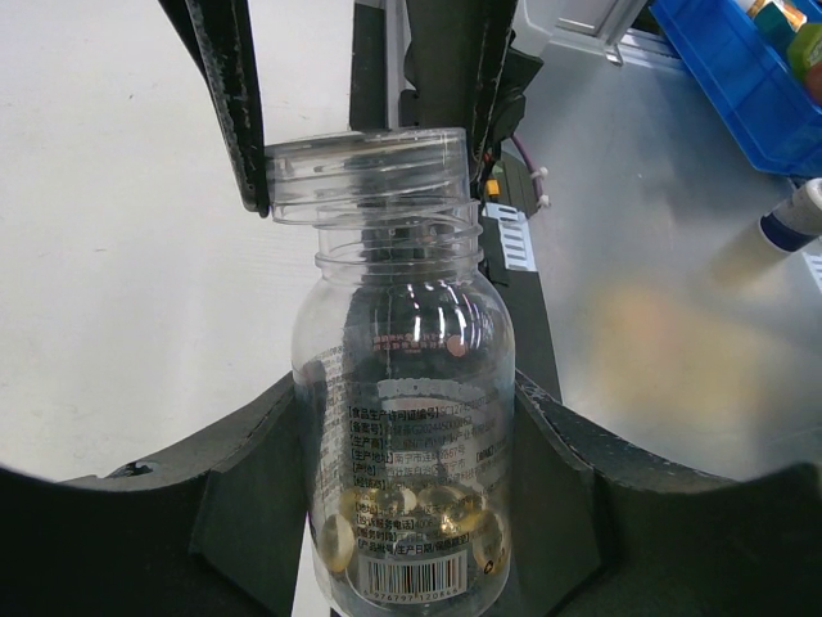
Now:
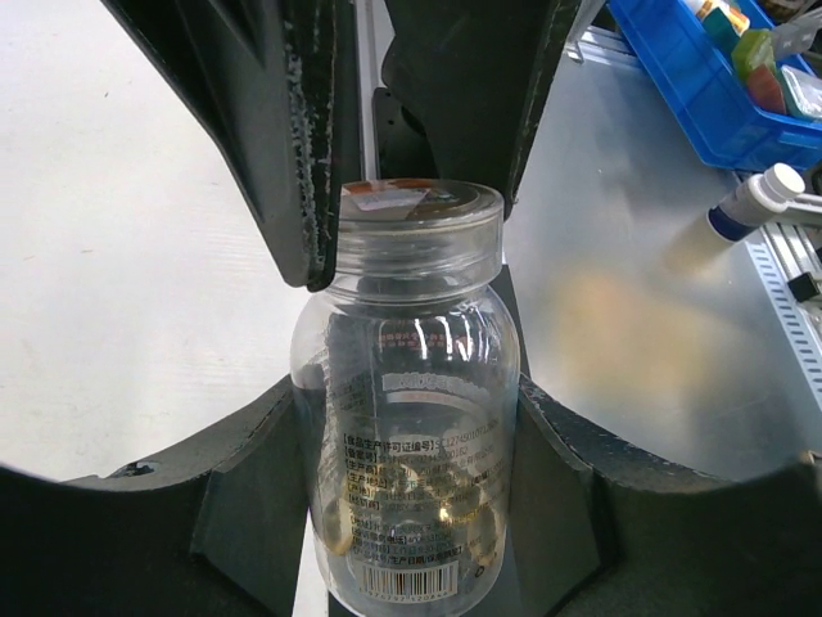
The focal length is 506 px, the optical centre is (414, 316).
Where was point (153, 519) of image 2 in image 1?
on the gripper
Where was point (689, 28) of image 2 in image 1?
[738, 27]
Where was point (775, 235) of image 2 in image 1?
out of view
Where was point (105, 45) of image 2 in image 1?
[134, 49]
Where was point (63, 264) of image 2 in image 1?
[77, 262]
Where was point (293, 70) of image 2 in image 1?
moved
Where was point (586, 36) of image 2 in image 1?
[626, 39]
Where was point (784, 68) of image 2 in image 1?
out of view
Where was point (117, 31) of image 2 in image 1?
[146, 36]
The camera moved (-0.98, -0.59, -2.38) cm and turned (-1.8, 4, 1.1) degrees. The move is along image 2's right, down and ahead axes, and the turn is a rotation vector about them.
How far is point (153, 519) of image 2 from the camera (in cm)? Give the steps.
Same point in image 1: it moves with the camera, so can't triangulate
Estimated depth ≈ 5.3 cm
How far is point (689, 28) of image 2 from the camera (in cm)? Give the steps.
Same point in image 1: (738, 27)
Lens distortion: small
Corrected for the turn = (738, 27) rotated by (1.8, -4, -1.1) degrees = (690, 12)
Disparity in y = 12 − 28 = -16 px
Pixels from centre = 12 − 316 = -304 px
Depth = (focal length × move down − pixels from centre × move ahead) ÷ disparity = (506 × (-0.59) − (-304) × (-2.38)) ÷ (-16) = (-298.54 − 723.52) ÷ (-16) = -1022.06 ÷ (-16) = 63.9 cm
